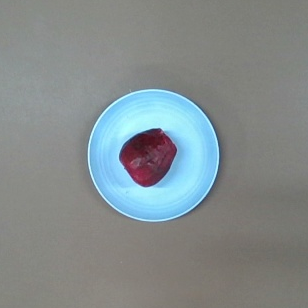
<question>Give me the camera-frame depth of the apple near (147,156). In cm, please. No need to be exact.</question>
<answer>54 cm.</answer>
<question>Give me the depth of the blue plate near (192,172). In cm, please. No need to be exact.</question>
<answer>60 cm.</answer>
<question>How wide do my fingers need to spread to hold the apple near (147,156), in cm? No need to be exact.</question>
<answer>8 cm.</answer>
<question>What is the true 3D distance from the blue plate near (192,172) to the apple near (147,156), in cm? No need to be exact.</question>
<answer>9 cm.</answer>
